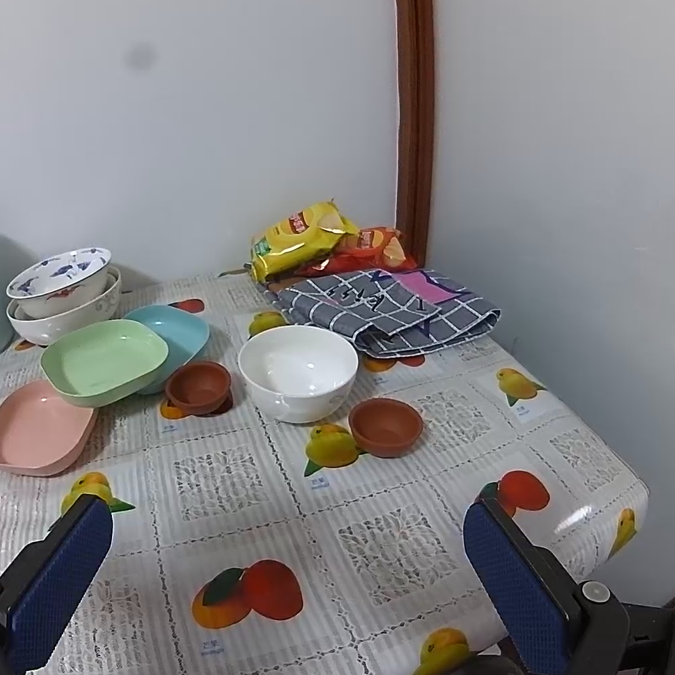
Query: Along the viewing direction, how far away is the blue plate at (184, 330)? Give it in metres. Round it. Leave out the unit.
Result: 0.54
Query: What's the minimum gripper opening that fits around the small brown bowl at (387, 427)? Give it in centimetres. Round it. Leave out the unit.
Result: 7
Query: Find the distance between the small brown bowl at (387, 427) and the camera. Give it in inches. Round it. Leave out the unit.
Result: 16
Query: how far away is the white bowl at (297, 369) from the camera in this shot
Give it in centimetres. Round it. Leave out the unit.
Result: 47
